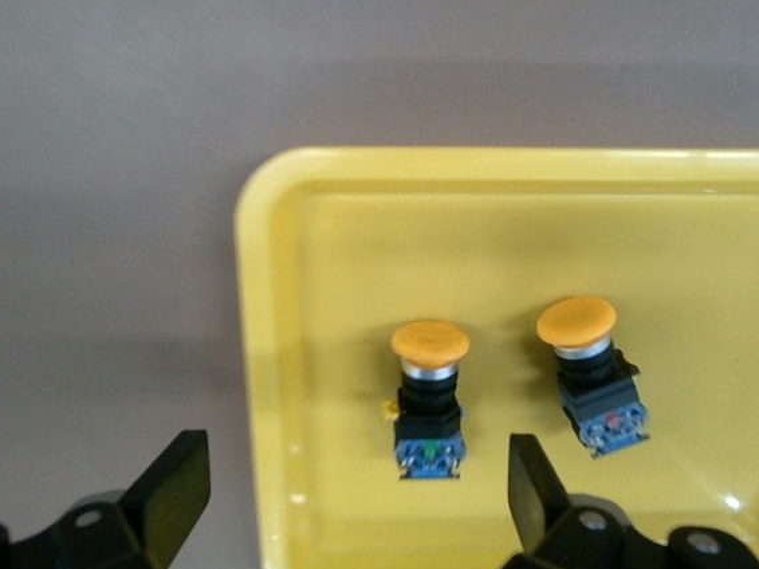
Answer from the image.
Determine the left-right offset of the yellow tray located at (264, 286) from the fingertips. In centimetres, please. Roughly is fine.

5 centimetres to the left

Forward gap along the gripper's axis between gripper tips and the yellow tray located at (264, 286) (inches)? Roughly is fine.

3 inches

